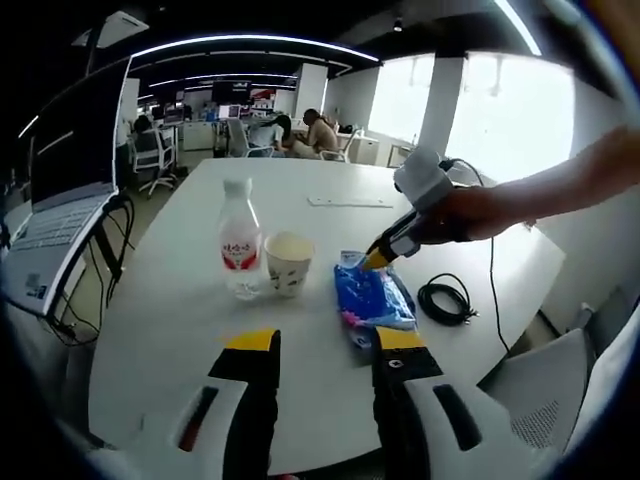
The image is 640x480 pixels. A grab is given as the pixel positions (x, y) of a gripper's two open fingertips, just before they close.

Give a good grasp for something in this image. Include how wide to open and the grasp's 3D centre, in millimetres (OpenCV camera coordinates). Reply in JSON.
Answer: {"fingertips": [[442, 294], [469, 292]], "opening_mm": 83, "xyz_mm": [264, 112, 356]}

